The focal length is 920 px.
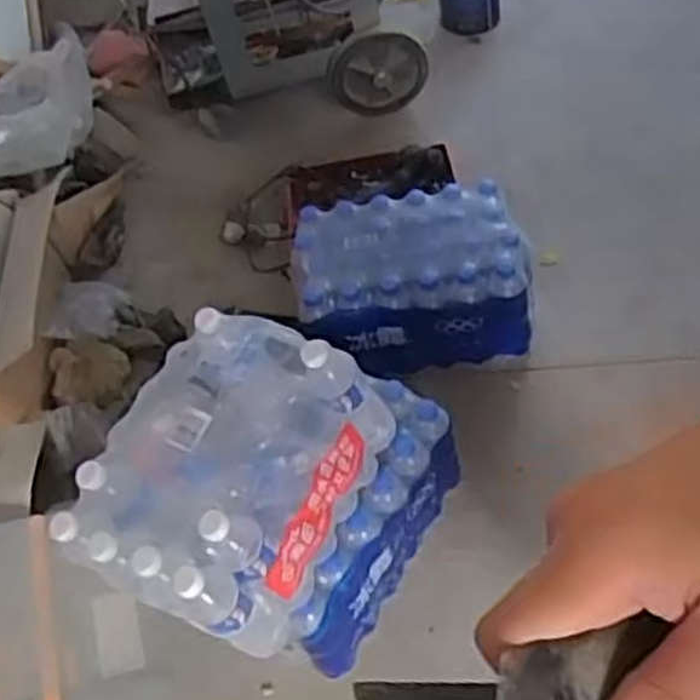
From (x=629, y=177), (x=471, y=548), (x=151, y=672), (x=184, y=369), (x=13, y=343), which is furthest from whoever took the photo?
(x=629, y=177)

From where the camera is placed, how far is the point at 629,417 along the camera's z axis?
1.494 m

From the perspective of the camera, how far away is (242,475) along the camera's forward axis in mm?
1146

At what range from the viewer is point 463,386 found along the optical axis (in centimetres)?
151.2

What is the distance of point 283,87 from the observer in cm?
188.3

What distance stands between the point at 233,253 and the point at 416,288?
0.484 m

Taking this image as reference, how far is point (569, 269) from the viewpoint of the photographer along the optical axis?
5.745 ft

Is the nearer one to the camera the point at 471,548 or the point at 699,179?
the point at 471,548

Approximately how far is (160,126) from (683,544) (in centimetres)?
194.9

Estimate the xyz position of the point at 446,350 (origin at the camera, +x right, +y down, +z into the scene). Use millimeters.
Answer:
(160, 0, 1525)

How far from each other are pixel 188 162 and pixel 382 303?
0.785 metres

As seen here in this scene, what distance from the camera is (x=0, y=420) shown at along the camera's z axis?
1456 millimetres

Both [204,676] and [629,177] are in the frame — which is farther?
[629,177]

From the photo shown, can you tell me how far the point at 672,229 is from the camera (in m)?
1.741

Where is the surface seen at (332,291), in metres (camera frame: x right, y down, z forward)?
(-0.027, -0.094, 1.466)

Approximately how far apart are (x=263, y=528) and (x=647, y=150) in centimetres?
119.4

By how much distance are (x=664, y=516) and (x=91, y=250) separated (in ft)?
5.481

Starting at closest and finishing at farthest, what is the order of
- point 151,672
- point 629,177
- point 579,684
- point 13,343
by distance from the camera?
point 579,684
point 151,672
point 13,343
point 629,177

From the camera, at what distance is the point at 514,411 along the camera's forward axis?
151.0 cm

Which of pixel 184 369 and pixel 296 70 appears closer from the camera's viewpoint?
pixel 184 369

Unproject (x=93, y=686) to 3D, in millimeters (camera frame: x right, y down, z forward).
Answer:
(-328, 432, 1255)

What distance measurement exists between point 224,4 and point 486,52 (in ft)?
1.970

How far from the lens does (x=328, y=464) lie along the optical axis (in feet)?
3.813
